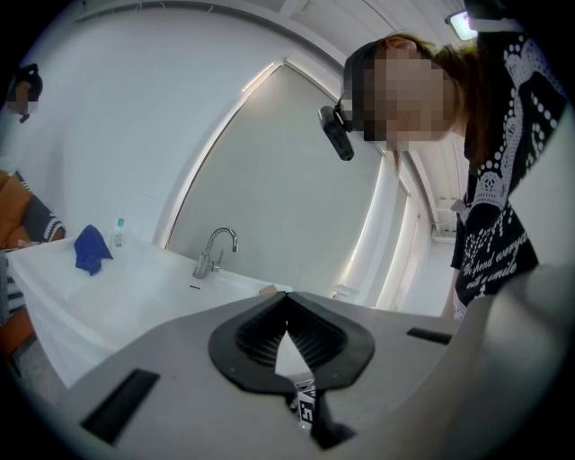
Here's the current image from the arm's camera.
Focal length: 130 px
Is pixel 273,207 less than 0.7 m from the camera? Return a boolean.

false

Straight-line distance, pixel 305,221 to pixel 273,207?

0.276 m

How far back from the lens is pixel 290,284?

1.039 m

